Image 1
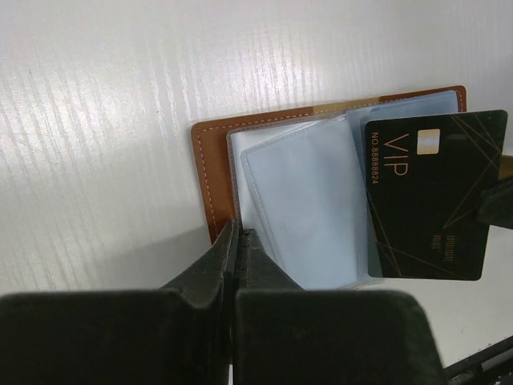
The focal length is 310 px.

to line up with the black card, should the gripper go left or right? right
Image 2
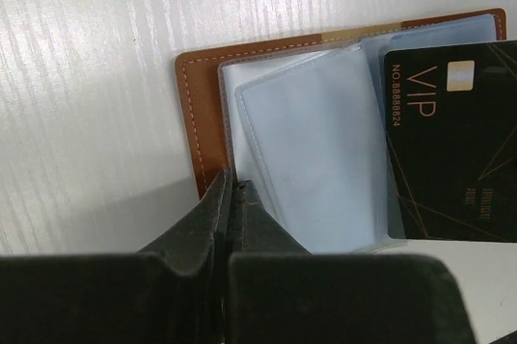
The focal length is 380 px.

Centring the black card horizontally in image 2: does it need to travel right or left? left
